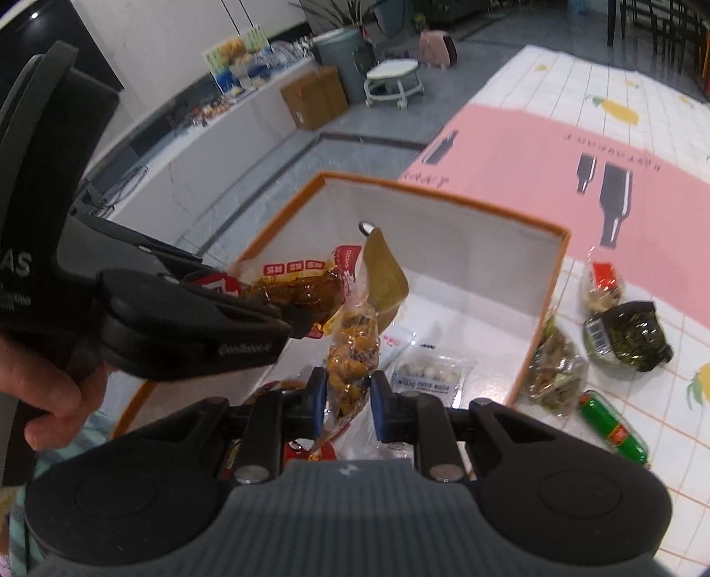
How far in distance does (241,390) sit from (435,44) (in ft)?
6.632

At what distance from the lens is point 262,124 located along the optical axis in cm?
137.9

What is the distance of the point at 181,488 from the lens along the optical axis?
0.048m

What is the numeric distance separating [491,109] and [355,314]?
1.709 ft

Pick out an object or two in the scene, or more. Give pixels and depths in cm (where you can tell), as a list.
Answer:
- white packet (426, 373)
- checked cloth (665, 425)
- green sausage stick (613, 425): 17.7 cm
- dark green seaweed pack (630, 337): 20.2 cm
- red label (604, 284): 21.5 cm
- yellow nut bag (352, 350): 14.0 cm

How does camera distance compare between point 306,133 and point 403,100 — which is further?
point 306,133

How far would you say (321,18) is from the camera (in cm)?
148.6

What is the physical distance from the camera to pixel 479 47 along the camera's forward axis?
1685mm

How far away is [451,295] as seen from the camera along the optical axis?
0.990ft

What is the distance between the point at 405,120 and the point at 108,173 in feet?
4.650

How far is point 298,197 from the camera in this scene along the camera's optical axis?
0.271m

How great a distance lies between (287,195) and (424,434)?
4.085 ft

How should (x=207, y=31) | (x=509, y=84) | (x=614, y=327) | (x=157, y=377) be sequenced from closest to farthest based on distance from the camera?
(x=157, y=377)
(x=614, y=327)
(x=509, y=84)
(x=207, y=31)

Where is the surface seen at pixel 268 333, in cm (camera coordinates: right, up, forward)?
(-3.1, -1.3, 12.6)

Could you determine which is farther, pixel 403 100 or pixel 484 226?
pixel 403 100

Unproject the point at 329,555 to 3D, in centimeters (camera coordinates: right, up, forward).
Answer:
(-0.3, -3.6, 3.7)

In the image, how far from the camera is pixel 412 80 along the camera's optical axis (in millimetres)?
1319

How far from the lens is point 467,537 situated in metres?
0.039
